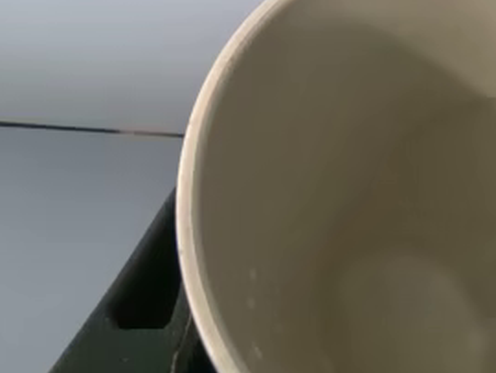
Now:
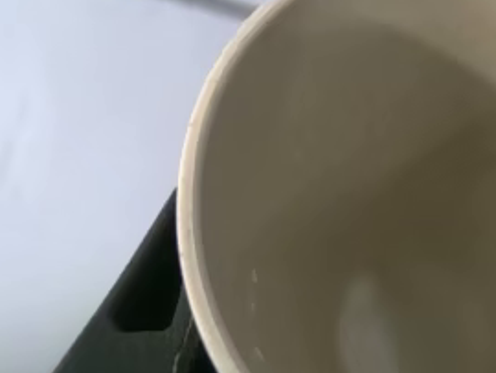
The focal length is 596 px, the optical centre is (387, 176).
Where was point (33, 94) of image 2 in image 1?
out of view
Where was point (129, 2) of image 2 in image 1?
out of view
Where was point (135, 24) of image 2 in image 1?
out of view
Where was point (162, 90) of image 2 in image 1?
out of view
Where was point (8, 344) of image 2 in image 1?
out of view
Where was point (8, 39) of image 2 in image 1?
out of view
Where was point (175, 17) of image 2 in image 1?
out of view
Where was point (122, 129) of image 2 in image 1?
out of view
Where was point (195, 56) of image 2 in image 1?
out of view
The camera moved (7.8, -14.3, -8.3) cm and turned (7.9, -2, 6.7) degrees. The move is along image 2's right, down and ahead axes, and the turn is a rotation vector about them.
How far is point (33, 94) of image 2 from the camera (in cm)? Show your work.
Match in image 1: out of view, so can't triangulate
Depth by eye ≈ 26.0 cm
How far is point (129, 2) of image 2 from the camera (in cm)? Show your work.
Match in image 1: out of view, so can't triangulate
Depth by eye ≈ 24.7 cm
